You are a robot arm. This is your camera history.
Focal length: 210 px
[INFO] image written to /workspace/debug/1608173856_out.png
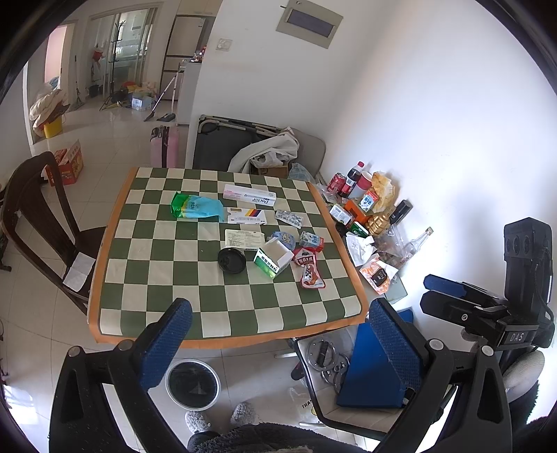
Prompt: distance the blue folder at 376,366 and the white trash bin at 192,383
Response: About 87.4 cm

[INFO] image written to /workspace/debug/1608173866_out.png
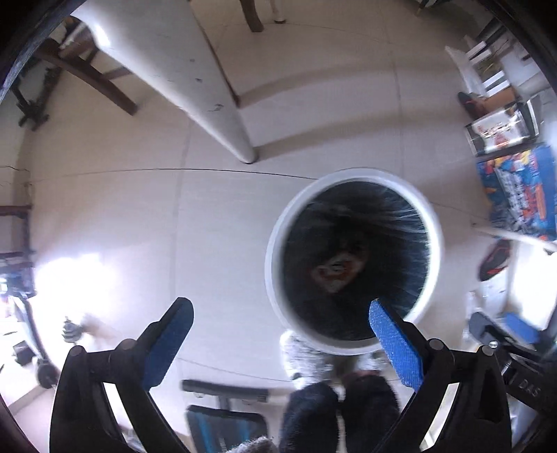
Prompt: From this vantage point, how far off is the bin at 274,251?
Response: About 24.9 cm

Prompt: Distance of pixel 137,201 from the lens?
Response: About 53.5 cm

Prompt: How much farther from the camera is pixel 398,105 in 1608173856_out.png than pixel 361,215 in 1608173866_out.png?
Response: 42.0 cm

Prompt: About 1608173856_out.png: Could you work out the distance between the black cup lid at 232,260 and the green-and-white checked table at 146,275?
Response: About 26.5 cm

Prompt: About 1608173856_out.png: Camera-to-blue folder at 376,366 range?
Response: About 69.5 cm

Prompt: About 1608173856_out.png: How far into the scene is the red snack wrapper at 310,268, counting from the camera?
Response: About 72.0 cm

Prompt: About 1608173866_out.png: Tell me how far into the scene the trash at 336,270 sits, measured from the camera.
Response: About 44.1 cm

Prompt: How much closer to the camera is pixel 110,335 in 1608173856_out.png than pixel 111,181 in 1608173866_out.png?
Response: 16.3 cm

